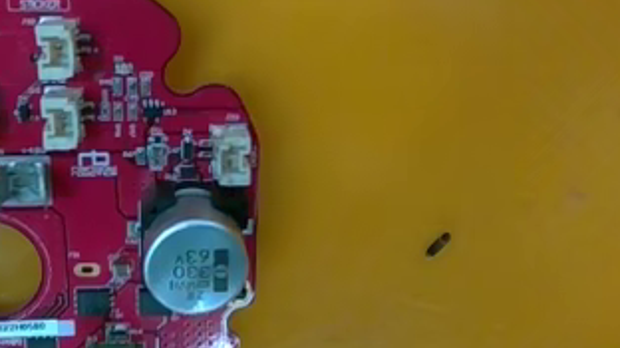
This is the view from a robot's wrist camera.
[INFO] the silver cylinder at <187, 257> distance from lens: 12 cm
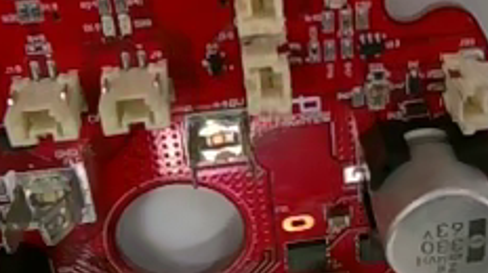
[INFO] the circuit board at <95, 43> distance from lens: 10 cm
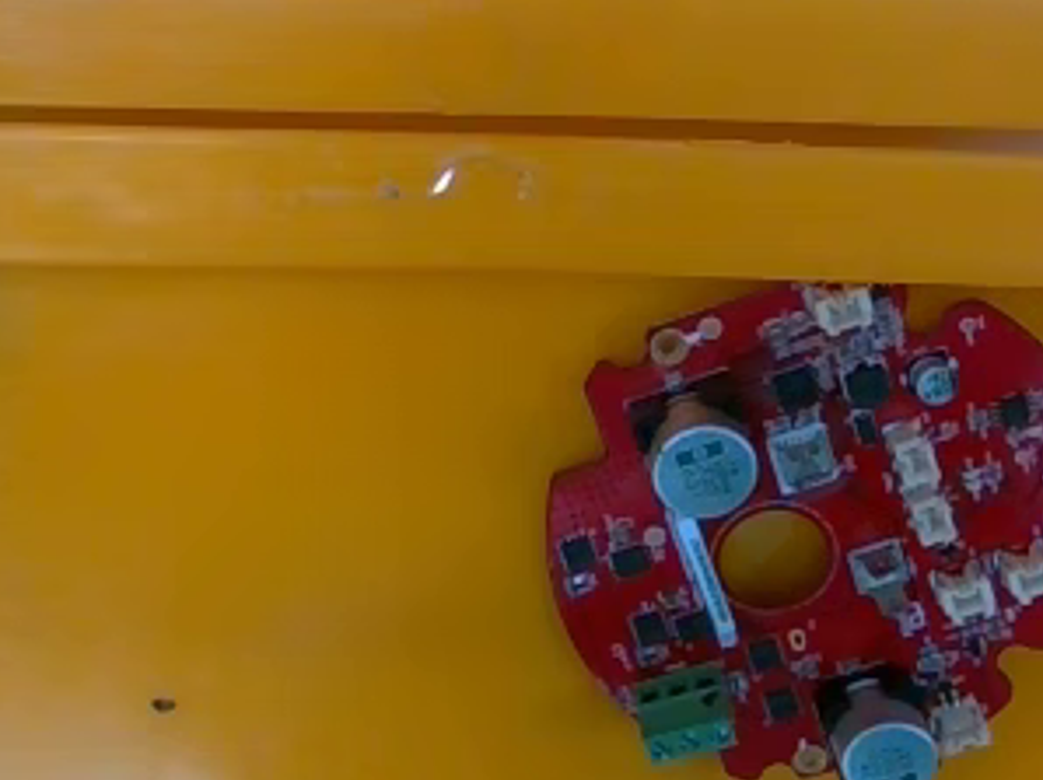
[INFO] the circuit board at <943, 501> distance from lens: 22 cm
